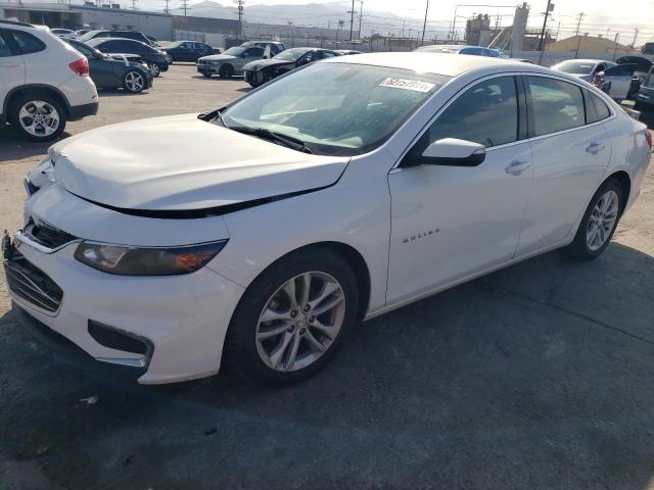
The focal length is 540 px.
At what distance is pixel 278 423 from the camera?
2605mm

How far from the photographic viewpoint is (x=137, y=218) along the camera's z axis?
2305mm

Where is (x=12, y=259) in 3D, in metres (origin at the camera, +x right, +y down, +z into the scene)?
(-1.56, 0.07, 2.69)

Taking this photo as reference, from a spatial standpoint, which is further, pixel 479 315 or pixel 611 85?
pixel 611 85

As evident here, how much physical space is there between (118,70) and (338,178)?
1408 centimetres

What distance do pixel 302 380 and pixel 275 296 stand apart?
0.57 metres

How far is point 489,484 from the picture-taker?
232cm

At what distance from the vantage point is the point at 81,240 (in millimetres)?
2309

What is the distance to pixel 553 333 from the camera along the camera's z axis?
359 cm

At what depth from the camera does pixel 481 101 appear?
3404mm

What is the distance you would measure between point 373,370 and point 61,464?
5.23 feet

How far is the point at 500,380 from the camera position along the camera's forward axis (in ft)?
10.00

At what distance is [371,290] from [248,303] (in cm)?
78

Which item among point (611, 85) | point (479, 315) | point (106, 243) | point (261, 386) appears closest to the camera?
point (106, 243)

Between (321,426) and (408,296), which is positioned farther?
(408,296)

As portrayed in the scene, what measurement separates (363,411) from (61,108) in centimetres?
723

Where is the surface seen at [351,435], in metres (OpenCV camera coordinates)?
(0.11, 0.89, 2.55)

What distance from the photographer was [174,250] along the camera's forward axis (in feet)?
7.37

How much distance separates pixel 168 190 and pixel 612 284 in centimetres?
366

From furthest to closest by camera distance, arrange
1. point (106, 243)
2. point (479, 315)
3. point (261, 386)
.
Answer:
point (479, 315) → point (261, 386) → point (106, 243)

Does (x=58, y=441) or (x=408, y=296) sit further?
(x=408, y=296)

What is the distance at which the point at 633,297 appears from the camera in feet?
13.7

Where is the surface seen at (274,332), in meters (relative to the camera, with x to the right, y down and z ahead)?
(-0.26, 0.43, 2.66)
